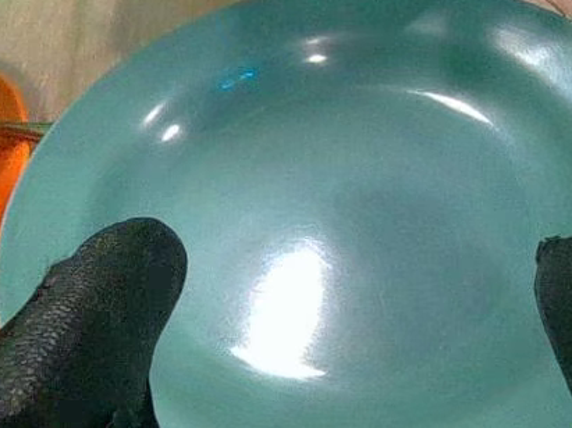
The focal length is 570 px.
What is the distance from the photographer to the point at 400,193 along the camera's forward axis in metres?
0.198

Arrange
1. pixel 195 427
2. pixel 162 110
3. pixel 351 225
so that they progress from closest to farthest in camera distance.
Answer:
pixel 195 427 < pixel 351 225 < pixel 162 110

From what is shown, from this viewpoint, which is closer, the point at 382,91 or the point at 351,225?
the point at 351,225

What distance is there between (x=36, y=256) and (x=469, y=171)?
0.480 feet

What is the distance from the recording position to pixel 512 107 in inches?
8.00

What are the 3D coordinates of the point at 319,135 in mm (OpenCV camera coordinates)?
(13, -31, 221)

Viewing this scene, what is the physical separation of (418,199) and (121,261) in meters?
0.134

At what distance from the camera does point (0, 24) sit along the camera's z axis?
0.346 metres

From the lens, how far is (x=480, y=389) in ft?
0.487

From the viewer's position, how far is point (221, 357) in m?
0.170

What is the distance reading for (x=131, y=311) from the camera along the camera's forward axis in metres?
0.079

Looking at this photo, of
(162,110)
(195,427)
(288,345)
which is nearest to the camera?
(195,427)

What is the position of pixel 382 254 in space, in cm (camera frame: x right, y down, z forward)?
(3.1, 1.3, 18.4)

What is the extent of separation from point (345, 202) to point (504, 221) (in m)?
0.054

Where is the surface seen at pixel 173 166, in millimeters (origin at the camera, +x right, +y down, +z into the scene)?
(-43, -18, 219)

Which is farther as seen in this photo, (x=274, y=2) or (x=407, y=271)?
(x=274, y=2)

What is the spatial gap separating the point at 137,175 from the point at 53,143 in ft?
0.101

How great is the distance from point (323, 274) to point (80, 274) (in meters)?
0.115

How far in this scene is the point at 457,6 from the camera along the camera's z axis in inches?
8.71

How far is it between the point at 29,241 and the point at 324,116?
0.117m

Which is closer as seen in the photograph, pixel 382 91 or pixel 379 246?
pixel 379 246

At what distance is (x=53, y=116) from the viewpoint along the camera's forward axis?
27.4 centimetres

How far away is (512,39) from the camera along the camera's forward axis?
20.9 cm
